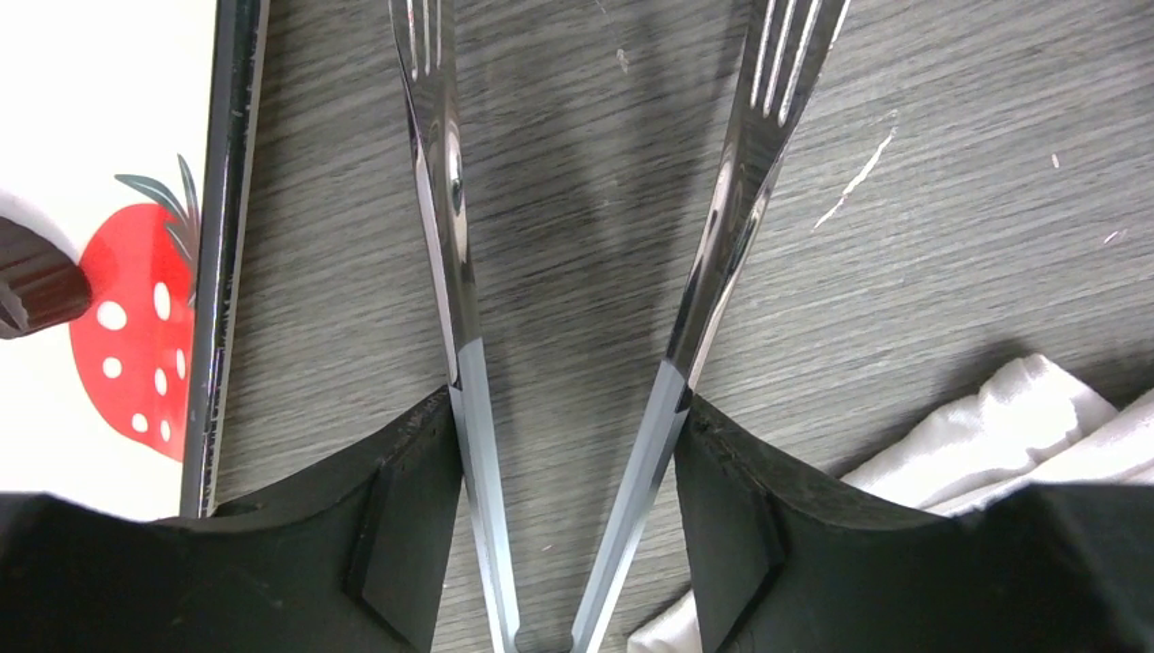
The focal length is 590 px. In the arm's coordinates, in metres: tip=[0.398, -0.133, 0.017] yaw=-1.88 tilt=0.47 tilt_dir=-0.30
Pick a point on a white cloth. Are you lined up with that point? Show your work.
White cloth: pixel (1036, 429)
Spot straight below the gripper: (567, 397)
Offset right in the image ≈ 0.111 m
Offset up in the image ≈ 0.000 m
Image right, in the arm's axes = (cos(yaw), sin(yaw)) = (cos(-1.88), sin(-1.88)) = (-0.304, -0.953)
Image up, in the arm's axes = (-sin(yaw), cos(yaw)) = (0.953, -0.304)
Move = offset right × image right + offset up × image up = 0.111 × (-0.304, -0.953) + 0.000 × (0.953, -0.304) = (-0.034, -0.106) m
Target = tip + move = (0.398, -0.133) + (-0.034, -0.106) = (0.364, -0.239) m
Distance to move = √((-0.034)² + (-0.106)²) = 0.111 m
Lined up (within 0.02 m)? 0.111 ≥ 0.02, so no
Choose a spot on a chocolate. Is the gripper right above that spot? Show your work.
Chocolate: pixel (45, 291)
Spot straight below the gripper: (567, 397)
Offset right in the image ≈ -0.112 m
Offset up in the image ≈ 0.032 m
Image right, in the arm's axes = (cos(yaw), sin(yaw)) = (cos(-1.88), sin(-1.88)) = (-0.304, -0.953)
Image up, in the arm's axes = (-sin(yaw), cos(yaw)) = (0.953, -0.304)
Move = offset right × image right + offset up × image up = -0.112 × (-0.304, -0.953) + 0.032 × (0.953, -0.304) = (0.065, 0.097) m
Target = tip + move = (0.398, -0.133) + (0.065, 0.097) = (0.463, -0.036) m
Distance to move = √(0.065² + 0.097²) = 0.117 m
Lined up (within 0.02 m)? 0.117 ≥ 0.02, so no
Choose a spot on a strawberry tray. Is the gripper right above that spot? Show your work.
Strawberry tray: pixel (129, 94)
Spot straight below the gripper: (567, 397)
Offset right in the image ≈ -0.085 m
Offset up in the image ≈ 0.073 m
Image right, in the arm's axes = (cos(yaw), sin(yaw)) = (cos(-1.88), sin(-1.88)) = (-0.304, -0.953)
Image up, in the arm's axes = (-sin(yaw), cos(yaw)) = (0.953, -0.304)
Move = offset right × image right + offset up × image up = -0.085 × (-0.304, -0.953) + 0.073 × (0.953, -0.304) = (0.095, 0.059) m
Target = tip + move = (0.398, -0.133) + (0.095, 0.059) = (0.493, -0.074) m
Distance to move = √(0.095² + 0.059²) = 0.112 m
Lined up (within 0.02 m)? 0.112 ≥ 0.02, so no
